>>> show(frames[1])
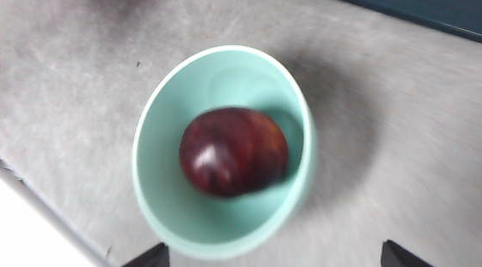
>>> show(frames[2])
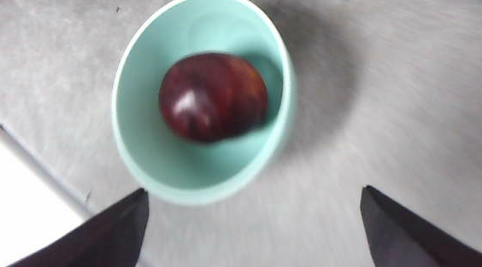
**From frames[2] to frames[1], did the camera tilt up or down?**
Up

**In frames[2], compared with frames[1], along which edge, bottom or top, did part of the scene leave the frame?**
Top

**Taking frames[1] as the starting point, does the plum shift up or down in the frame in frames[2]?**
Up

